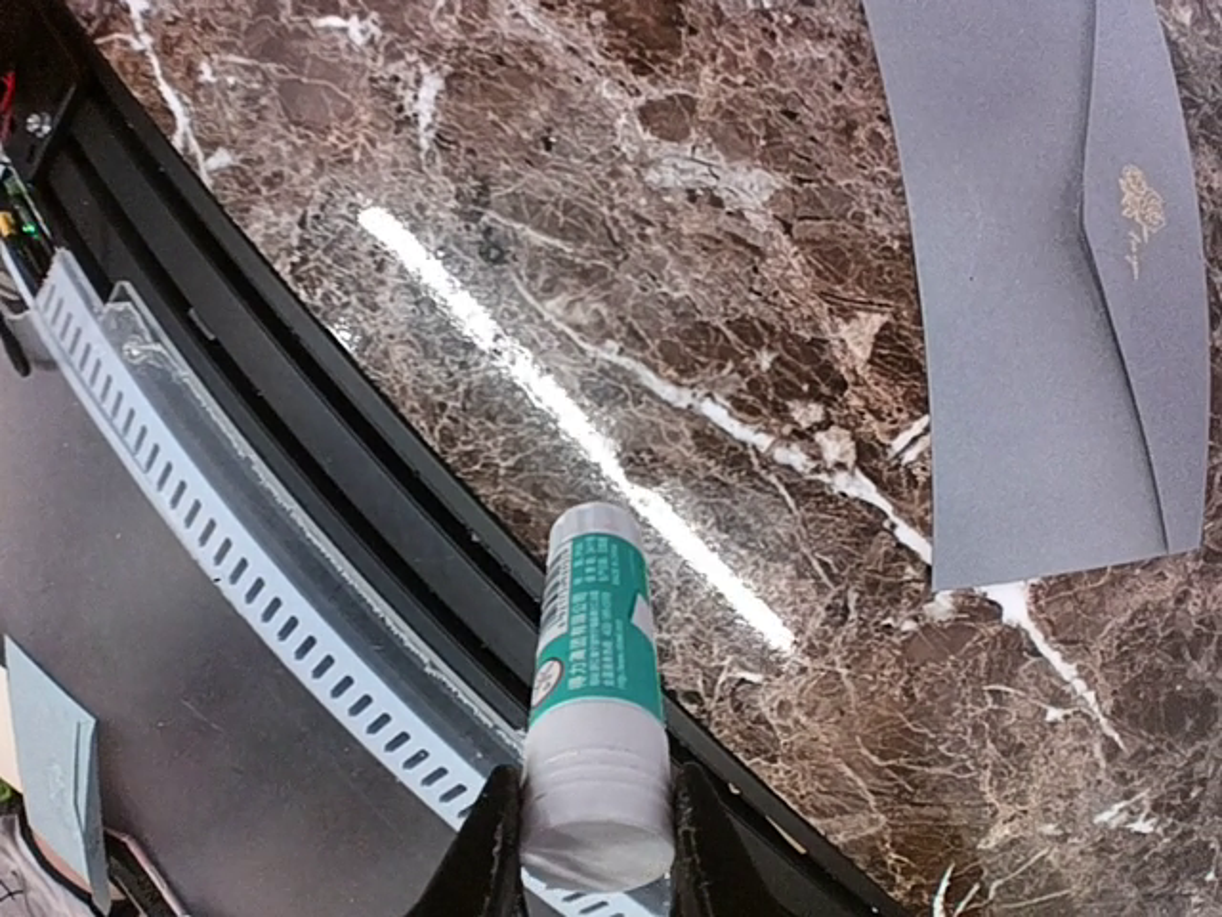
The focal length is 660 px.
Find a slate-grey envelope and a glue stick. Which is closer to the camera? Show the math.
Slate-grey envelope: at (1037, 115), depth ~ 14.5 cm
Glue stick: at (596, 793), depth ~ 8.2 cm
Compare the depths: 8.2 < 14.5
Closer to the camera: glue stick
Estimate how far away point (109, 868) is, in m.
0.371
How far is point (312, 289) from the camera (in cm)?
21.0
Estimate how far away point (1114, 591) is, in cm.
17.5
